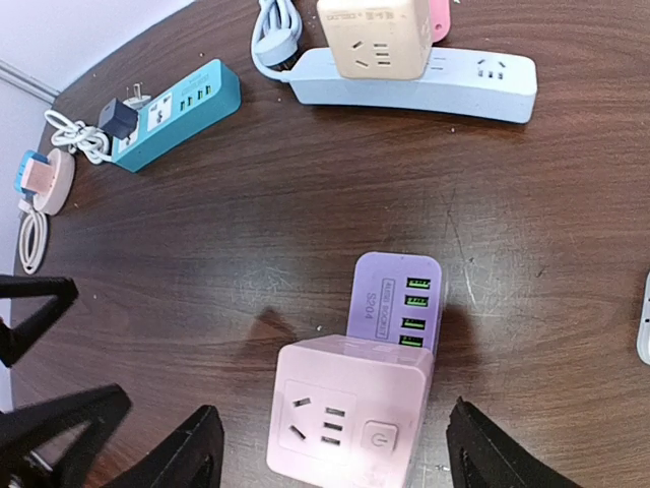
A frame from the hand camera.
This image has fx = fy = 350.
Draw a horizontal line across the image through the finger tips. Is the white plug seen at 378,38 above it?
yes
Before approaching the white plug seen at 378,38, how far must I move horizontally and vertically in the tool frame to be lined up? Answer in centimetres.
right by 2.5 and up by 12.4
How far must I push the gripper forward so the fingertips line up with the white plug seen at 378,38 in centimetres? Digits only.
13.9
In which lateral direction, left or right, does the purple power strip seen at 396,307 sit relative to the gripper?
right
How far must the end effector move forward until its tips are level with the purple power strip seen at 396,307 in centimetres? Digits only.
9.8
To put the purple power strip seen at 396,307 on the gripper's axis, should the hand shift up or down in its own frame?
down
